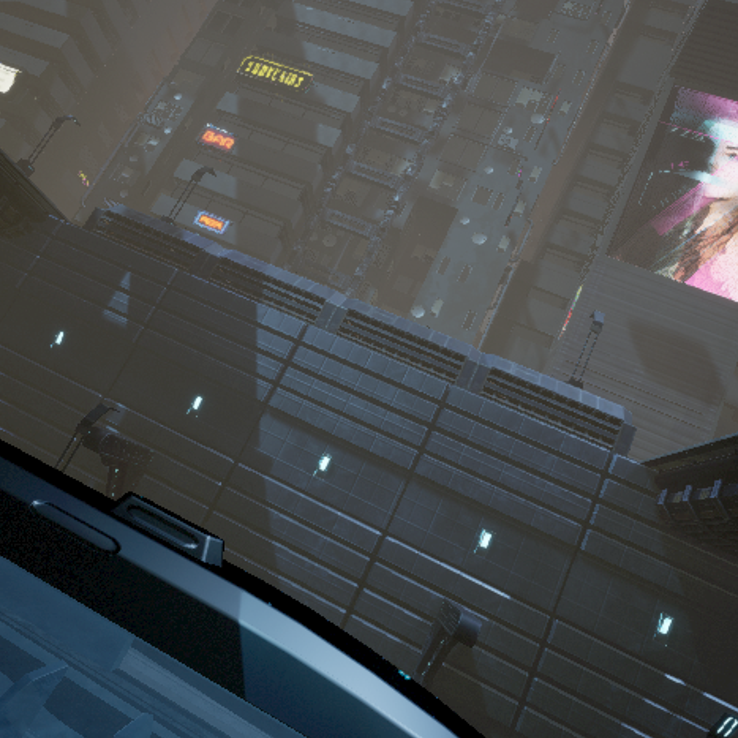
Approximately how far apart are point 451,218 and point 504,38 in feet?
50.4

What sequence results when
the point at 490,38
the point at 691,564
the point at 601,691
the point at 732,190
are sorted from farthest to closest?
the point at 732,190
the point at 490,38
the point at 691,564
the point at 601,691

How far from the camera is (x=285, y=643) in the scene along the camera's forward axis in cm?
163

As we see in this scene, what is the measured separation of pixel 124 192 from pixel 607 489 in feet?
115

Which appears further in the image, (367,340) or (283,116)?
(283,116)

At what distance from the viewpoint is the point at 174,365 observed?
1957 centimetres

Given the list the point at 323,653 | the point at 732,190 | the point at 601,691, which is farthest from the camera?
the point at 732,190

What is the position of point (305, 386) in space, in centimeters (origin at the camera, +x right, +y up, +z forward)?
(-246, -72, 1903)

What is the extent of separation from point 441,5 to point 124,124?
31.7 meters

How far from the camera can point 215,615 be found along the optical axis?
165 centimetres

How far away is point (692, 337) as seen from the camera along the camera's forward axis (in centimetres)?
3150

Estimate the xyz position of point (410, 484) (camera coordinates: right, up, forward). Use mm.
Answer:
(1405, -4192, 18022)

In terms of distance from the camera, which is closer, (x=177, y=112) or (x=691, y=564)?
(x=691, y=564)

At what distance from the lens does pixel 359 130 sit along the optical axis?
3585cm

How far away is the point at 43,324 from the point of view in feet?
66.2

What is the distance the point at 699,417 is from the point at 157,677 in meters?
30.2

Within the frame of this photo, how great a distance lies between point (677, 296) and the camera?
32369 mm

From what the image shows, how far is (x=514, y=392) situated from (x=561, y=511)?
14.8ft

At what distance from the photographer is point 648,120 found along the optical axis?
37.1 meters

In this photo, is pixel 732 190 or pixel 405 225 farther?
pixel 732 190

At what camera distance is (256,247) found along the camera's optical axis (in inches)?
1264

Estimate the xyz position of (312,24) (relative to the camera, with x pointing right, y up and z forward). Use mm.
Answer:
(-4301, 24658, 37999)

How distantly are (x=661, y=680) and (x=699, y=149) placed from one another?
55.9 m
